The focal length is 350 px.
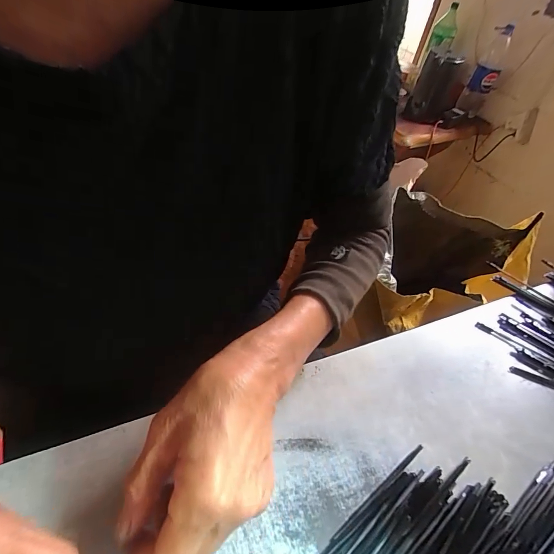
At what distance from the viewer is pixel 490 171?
1407 millimetres

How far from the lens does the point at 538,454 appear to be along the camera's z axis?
0.279 m

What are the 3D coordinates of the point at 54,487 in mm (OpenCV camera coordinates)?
(-146, 138, 227)

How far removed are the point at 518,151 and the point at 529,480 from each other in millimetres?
1370

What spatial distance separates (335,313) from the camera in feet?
0.885

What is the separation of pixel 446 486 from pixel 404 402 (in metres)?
0.066

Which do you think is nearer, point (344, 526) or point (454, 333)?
point (344, 526)

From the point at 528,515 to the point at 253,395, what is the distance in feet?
0.704

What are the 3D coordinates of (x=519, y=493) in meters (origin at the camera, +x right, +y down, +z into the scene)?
(0.177, 0.158, 0.252)

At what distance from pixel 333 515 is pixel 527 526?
0.131m

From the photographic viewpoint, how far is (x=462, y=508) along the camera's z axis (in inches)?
9.52

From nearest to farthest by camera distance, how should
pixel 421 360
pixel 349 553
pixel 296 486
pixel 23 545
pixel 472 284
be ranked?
pixel 23 545, pixel 349 553, pixel 296 486, pixel 421 360, pixel 472 284

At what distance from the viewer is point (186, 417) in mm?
189

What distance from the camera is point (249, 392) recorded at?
0.661 ft

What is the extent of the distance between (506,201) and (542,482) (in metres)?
1.400

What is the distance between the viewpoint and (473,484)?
10.08 inches

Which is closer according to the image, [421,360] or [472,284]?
[421,360]

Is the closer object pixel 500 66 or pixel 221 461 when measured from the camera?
pixel 221 461

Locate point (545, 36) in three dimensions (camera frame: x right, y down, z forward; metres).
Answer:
(0.816, -0.733, 1.055)

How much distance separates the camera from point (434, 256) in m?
0.753

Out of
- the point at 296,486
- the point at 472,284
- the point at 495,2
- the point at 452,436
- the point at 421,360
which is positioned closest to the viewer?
the point at 296,486

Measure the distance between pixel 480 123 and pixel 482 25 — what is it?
30.8 cm

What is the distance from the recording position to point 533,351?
1.134 ft
